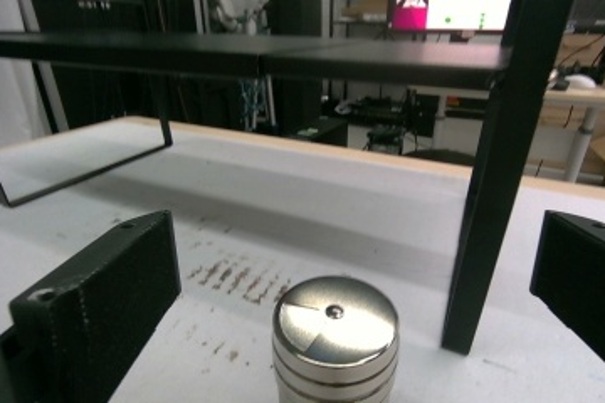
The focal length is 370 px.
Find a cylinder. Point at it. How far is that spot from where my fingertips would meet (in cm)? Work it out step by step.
Where the fingertips would meet: pixel (349, 228), depth ≈ 11.2 cm
Cylinder: pixel (335, 334), depth ≈ 10.9 cm
Ahead = object depth − fingertip depth = 10.9 − 11.2 = -0.3 cm
Right of the fingertips ≈ -0.5 cm
Down from the fingertips ≈ 3.2 cm
Total distance = √(ahead² + right² + down²) = √((-0.3)² + (-0.5)² + 3.2²) = 3.3 cm
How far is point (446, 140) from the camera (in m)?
1.709
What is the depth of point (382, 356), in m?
0.103
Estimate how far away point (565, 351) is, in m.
0.201
